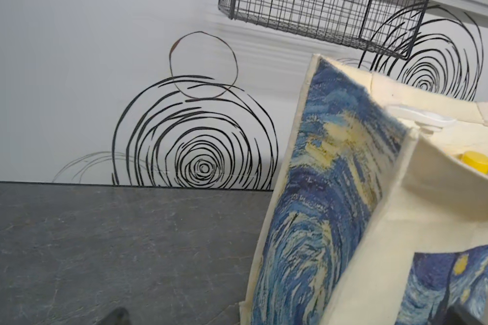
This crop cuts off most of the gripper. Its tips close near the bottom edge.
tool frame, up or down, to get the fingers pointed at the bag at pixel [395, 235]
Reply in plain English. To aim directly at the bag at pixel [395, 235], the end effector must shift, in its own frame, down.
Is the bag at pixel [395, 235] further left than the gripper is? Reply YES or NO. NO
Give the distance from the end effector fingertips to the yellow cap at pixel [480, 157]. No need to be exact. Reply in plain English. Measured at the fingertips, my distance to the yellow cap at pixel [480, 157] is 13 in.
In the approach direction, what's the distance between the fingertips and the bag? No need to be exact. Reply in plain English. The fingertips would come level with the bag after a forward move of 3 in.
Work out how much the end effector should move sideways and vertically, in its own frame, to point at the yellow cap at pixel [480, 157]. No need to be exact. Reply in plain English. The sideways and vertical offset from the gripper's axis to the yellow cap at pixel [480, 157] is 8 in to the right and 4 in down.
